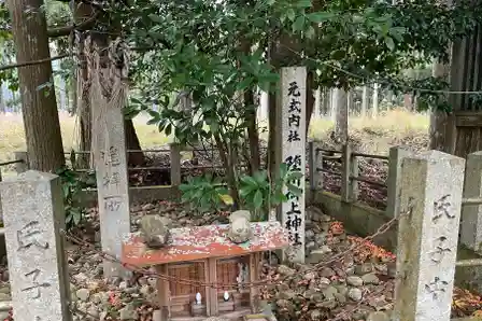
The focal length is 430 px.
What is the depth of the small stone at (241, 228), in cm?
335.9
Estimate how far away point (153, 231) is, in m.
3.297
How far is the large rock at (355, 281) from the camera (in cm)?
455.5
